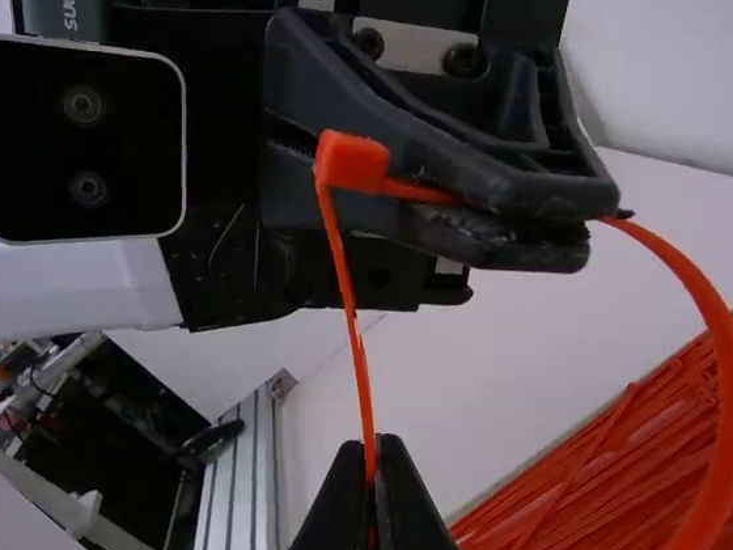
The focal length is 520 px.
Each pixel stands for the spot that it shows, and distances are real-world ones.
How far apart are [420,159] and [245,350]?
0.796 m

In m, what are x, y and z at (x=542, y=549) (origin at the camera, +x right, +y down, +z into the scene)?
(0.138, 0.216, 0.398)

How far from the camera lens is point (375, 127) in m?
0.075

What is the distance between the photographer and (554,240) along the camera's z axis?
6.1cm

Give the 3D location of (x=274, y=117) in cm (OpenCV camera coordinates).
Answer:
(-2.1, -3.5, 11.4)

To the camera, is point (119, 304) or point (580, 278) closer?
point (119, 304)

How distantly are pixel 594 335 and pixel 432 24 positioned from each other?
0.478m

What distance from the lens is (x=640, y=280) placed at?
54.6cm

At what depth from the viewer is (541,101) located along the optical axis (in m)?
0.098

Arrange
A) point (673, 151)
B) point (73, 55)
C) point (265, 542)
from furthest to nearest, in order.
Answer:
point (673, 151)
point (265, 542)
point (73, 55)

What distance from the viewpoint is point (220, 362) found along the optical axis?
82.3 centimetres

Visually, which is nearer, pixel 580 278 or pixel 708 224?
pixel 708 224

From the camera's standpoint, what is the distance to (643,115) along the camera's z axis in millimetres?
685

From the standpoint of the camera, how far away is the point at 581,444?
0.443 meters

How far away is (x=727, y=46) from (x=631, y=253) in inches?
8.82

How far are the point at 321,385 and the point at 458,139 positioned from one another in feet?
2.491

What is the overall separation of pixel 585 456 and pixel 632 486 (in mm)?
48

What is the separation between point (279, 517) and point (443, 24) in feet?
2.007

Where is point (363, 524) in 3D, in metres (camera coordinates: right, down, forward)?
(0.000, 0.032, 0.065)

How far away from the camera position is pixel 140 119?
0.116 metres

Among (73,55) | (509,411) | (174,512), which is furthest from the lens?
(174,512)

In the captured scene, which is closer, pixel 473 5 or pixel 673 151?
pixel 473 5

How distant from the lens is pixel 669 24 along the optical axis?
541 millimetres
